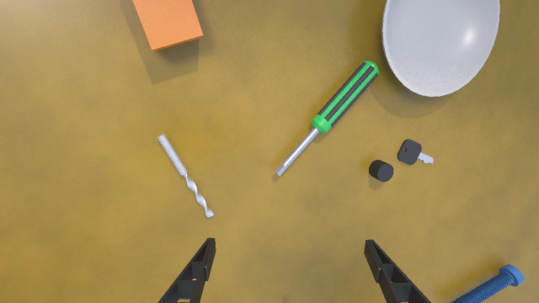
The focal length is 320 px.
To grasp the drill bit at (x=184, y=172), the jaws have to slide left.
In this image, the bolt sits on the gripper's right.
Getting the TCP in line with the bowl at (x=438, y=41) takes 14 cm right and 10 cm up.
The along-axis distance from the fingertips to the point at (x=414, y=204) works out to 16 cm.
